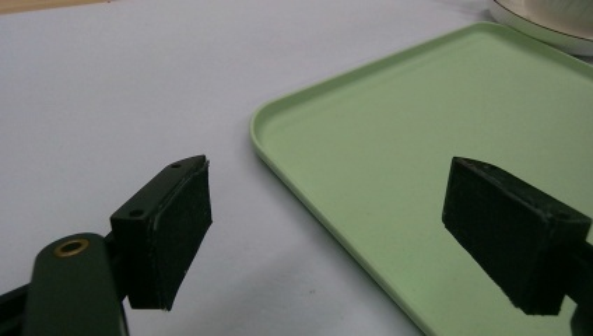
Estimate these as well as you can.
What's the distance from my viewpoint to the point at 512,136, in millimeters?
Roughly 248 mm from the viewpoint.
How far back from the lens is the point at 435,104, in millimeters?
263 mm from the camera.
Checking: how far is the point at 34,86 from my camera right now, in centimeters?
21.6 cm.
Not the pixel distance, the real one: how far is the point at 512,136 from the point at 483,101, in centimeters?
Somewhere around 4.5 cm.
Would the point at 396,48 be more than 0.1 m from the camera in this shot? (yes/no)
yes
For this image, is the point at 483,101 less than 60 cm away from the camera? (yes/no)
yes
